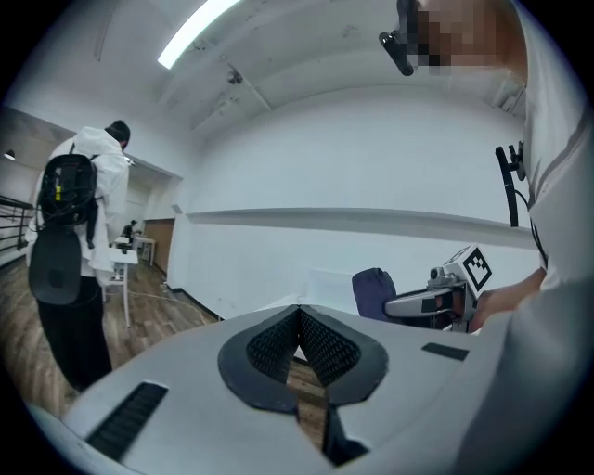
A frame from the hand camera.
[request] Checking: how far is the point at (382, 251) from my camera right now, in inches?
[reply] 39.6 inches
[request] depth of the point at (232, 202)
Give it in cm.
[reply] 157.2 centimetres
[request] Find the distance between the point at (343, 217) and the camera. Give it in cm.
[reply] 118.2 centimetres
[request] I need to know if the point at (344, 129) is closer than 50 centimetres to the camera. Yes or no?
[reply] no
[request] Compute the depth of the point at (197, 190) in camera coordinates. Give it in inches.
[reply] 80.9 inches
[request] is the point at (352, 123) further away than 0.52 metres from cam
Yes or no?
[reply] yes
